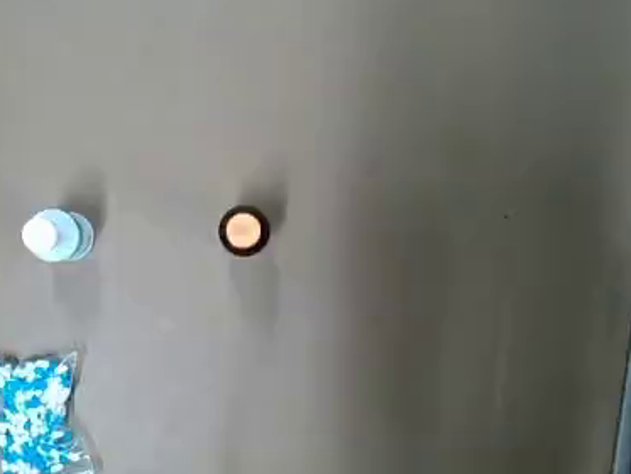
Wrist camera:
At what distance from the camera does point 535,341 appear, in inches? ~26.2 inches
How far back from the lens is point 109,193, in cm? ~62.8 centimetres
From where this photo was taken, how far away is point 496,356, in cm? ~66.2 centimetres
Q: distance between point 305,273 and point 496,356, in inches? ~8.1 inches
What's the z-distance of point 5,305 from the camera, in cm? ~61.7 centimetres
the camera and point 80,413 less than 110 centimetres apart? yep
